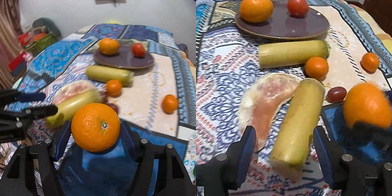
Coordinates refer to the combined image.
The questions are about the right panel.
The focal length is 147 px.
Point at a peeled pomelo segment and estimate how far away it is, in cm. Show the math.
Position in the image: (266, 103)
Edge pixels: (242, 96), (275, 114)
Apparent size = √((275 − 242)² + (114 − 96)²) = 38 px
Actual size ≈ 4.4 cm
Distance = focal length × actual size / apparent size = 147 × 4.4 / 38 = 17.0 cm
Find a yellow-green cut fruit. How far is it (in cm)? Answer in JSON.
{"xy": [297, 124], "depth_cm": 13.9}
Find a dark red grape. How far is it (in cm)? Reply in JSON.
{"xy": [336, 94], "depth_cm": 18.6}
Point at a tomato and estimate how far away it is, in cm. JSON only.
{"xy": [297, 6], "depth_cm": 28.2}
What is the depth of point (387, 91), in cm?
22.4
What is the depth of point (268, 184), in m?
0.122
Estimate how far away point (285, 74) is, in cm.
19.5
